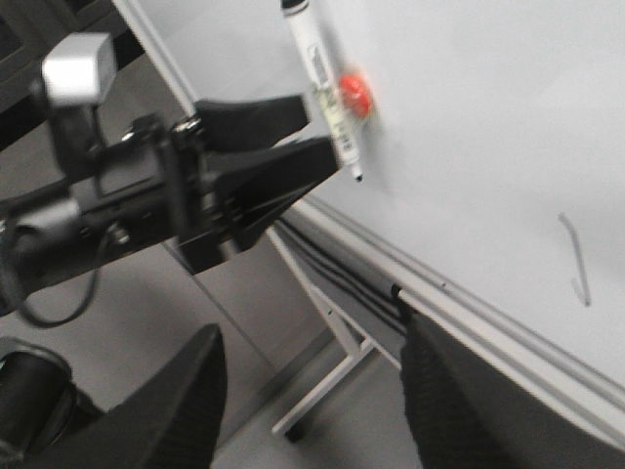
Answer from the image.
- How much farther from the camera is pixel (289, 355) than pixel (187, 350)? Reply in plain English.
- Around 122.5 centimetres, I think.
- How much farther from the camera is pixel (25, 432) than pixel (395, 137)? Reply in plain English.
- Around 10.3 centimetres, I think.
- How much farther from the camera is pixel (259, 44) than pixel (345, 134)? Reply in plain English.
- Around 8.8 centimetres, I think.
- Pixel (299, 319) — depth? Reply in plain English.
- Depth: 127.4 centimetres.
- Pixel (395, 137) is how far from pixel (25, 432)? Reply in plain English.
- About 39.6 centimetres, straight-line.
